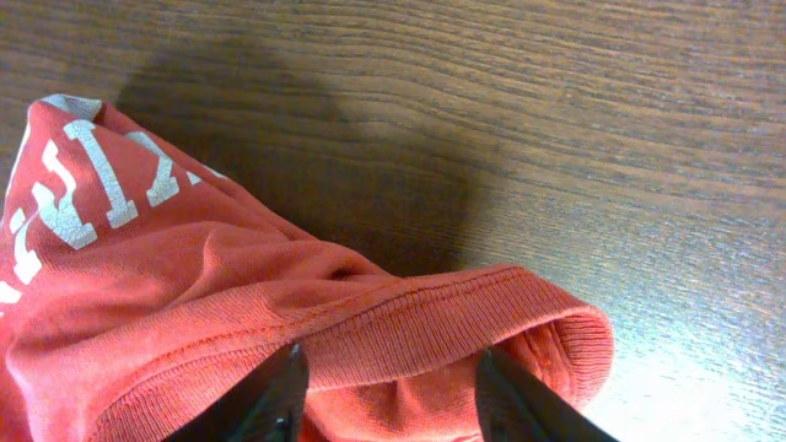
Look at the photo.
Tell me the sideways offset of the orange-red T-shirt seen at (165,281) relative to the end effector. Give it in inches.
left 2.6 in
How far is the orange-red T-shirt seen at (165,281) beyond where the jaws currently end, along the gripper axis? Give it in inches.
1.0 in
